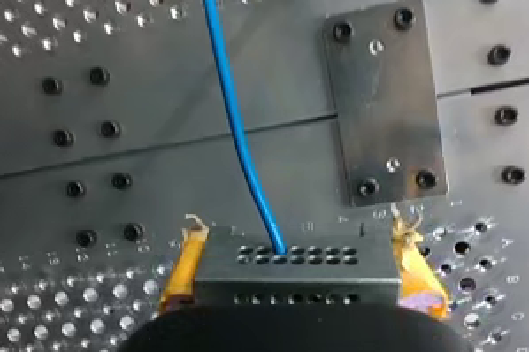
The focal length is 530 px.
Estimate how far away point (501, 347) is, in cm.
28.5
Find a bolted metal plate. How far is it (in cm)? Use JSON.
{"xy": [375, 36], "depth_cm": 27.0}
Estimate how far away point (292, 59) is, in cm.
28.3
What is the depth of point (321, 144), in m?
0.286
